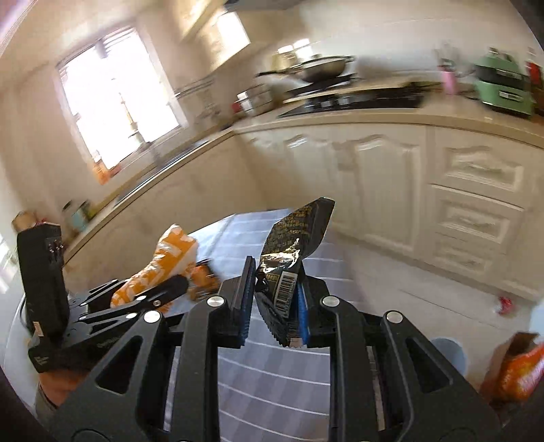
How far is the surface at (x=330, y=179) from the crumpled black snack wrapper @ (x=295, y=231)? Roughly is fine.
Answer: 0.97 metres.
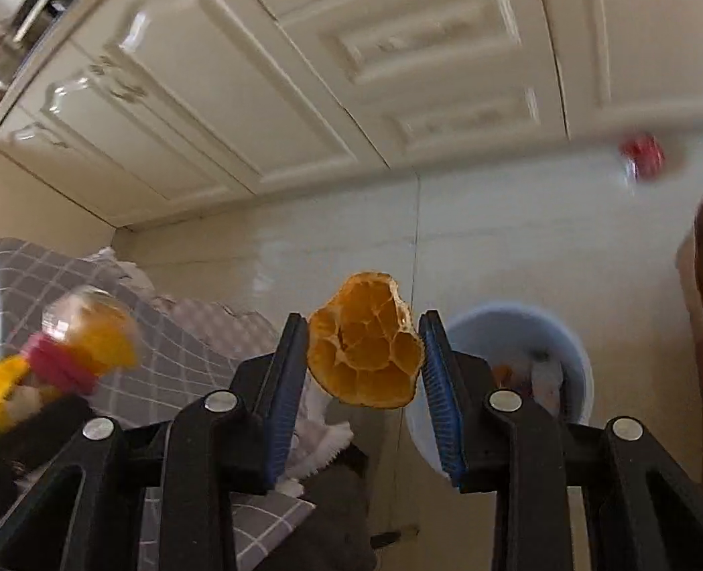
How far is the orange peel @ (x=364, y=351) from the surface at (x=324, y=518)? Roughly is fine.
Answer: 0.36 metres.
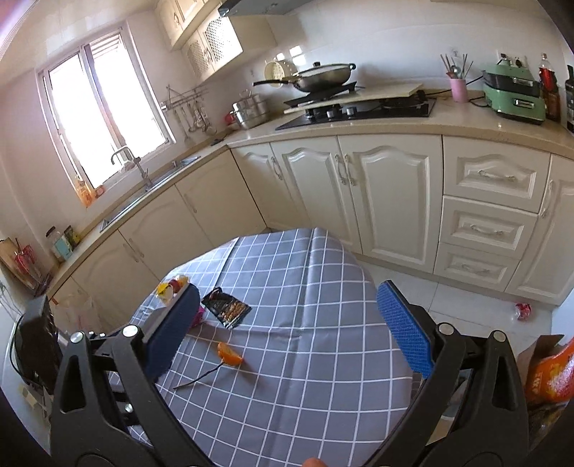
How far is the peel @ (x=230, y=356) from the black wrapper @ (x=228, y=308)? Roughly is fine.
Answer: 0.11 metres.
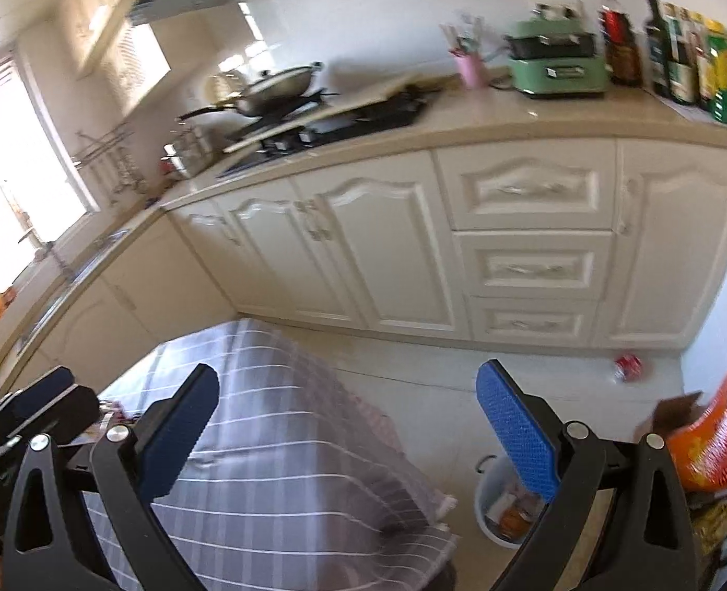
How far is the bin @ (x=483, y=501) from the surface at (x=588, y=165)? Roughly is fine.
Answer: 0.74 metres.
